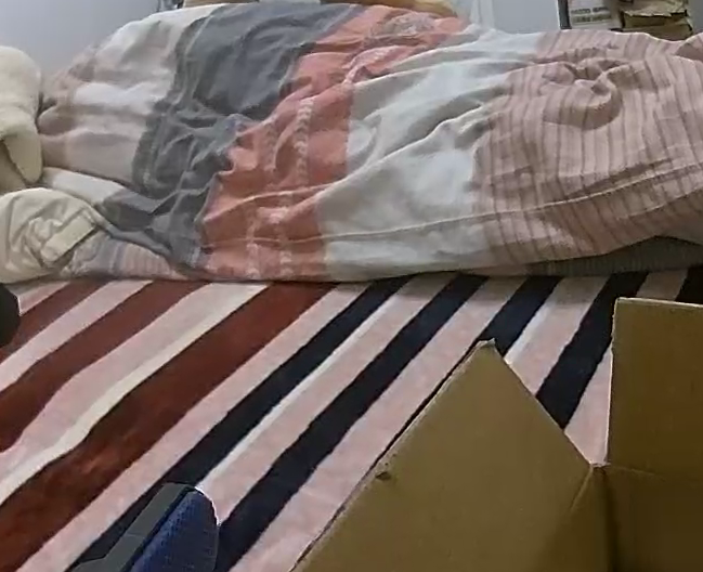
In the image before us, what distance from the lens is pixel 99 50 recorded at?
34.81 inches

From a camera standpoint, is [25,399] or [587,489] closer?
[587,489]

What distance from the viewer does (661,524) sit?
0.24 metres

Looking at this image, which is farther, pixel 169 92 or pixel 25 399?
pixel 169 92

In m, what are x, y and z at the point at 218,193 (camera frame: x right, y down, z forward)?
(-0.147, -0.100, 0.716)

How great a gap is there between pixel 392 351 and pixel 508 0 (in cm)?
286.0

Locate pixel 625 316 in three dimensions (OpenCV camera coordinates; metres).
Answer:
(0.099, 0.011, 0.228)

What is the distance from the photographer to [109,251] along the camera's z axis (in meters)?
0.77

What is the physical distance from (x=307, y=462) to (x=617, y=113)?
37.4 centimetres

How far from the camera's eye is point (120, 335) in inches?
25.30

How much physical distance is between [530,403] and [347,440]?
0.762ft

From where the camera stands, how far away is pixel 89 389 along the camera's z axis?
56.5cm

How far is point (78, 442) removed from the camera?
50.2 centimetres

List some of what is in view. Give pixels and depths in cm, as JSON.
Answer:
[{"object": "striped blanket", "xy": [166, 434], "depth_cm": 49.3}, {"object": "open cardboard box", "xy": [491, 543], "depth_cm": 20.4}]

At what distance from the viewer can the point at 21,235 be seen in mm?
782

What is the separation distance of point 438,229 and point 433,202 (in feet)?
0.08

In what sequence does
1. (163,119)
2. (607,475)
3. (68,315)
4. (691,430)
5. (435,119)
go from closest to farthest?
1. (691,430)
2. (607,475)
3. (435,119)
4. (68,315)
5. (163,119)

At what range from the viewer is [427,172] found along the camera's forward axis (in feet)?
1.96
